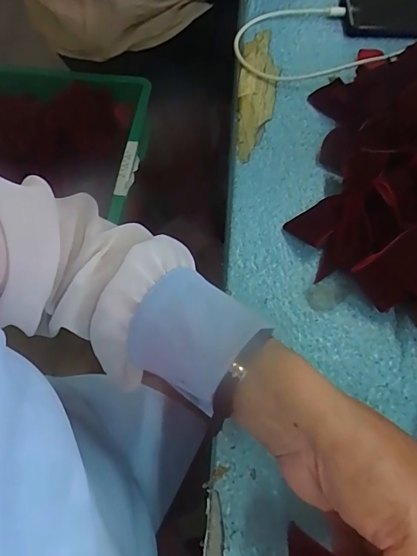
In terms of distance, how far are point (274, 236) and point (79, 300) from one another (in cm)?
17.4

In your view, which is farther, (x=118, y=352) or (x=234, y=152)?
(x=234, y=152)

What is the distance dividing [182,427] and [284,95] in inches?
13.85

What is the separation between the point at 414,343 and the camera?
0.304 meters

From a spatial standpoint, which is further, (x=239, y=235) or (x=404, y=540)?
(x=239, y=235)

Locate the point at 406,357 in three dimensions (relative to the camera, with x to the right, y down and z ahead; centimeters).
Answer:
(14.7, 5.9, 29.9)

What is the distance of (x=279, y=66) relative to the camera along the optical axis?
1.420 ft

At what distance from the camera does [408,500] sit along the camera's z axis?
177 millimetres

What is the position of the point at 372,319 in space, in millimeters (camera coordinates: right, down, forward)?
(127, 32, 312)

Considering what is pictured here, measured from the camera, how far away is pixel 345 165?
351mm

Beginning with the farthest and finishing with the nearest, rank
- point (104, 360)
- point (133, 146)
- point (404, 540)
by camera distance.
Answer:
1. point (133, 146)
2. point (104, 360)
3. point (404, 540)

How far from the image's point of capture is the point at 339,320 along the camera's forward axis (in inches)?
12.27

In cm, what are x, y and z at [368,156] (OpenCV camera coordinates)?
(13.6, -10.3, 33.9)

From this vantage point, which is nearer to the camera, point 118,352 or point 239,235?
point 118,352

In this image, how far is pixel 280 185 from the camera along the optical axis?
367mm

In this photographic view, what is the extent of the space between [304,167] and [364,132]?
0.058 metres

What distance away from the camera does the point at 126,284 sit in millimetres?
235

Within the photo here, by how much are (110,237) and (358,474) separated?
0.598 ft

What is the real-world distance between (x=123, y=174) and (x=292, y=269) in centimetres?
34.3

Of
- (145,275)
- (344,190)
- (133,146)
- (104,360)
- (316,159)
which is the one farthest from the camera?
(133,146)

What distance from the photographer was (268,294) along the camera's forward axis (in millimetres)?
321

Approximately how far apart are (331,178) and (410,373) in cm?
18.0

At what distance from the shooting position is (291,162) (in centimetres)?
38.0
